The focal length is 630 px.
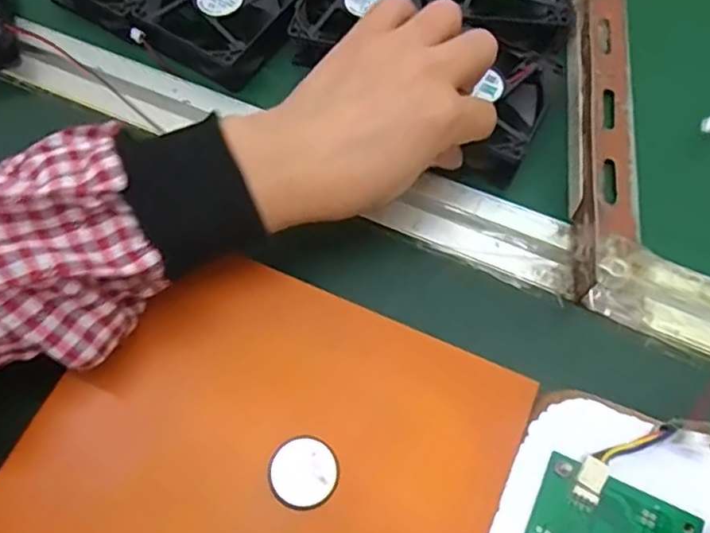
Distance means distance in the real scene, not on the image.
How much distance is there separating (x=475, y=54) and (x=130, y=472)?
0.822 ft

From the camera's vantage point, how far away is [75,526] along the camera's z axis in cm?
27.0

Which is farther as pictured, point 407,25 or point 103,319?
point 407,25

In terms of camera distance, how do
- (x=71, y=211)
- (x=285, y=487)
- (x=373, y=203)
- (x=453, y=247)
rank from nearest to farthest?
(x=71, y=211), (x=285, y=487), (x=373, y=203), (x=453, y=247)

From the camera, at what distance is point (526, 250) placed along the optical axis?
338 millimetres

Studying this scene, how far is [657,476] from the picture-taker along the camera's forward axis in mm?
272

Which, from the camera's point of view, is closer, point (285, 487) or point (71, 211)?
point (71, 211)

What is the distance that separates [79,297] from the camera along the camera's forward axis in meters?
0.25

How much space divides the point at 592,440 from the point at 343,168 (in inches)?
6.39

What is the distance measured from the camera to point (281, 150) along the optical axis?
0.890ft

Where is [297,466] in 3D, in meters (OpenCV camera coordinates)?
(-0.025, 0.086, 0.270)

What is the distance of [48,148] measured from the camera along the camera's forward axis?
25.6cm

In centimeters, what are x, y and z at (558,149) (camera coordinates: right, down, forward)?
(11.9, -6.8, 36.6)

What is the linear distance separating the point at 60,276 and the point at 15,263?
16 millimetres

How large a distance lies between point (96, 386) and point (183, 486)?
0.06 m

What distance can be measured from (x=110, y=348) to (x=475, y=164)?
216 mm

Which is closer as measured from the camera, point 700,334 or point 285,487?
point 285,487

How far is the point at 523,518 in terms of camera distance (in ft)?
0.88

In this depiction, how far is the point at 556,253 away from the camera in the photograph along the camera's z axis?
0.34m

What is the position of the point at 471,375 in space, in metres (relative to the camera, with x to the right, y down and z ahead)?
(0.055, 0.052, 0.296)

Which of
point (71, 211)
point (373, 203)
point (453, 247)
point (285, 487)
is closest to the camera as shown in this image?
point (71, 211)

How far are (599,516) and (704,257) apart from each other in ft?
1.11

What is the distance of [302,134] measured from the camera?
277mm
